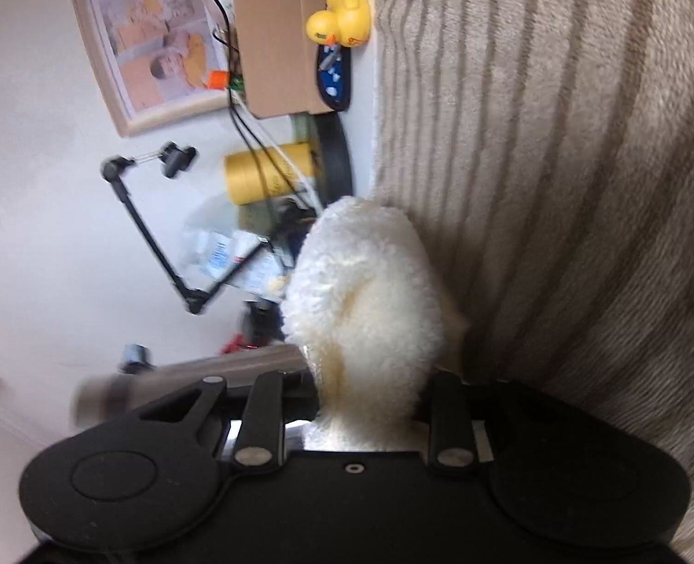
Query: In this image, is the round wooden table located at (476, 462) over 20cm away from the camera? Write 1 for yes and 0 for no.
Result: no round wooden table visible
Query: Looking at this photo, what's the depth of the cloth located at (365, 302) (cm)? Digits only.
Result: 9.7
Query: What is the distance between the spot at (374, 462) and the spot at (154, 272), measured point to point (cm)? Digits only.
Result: 74.2
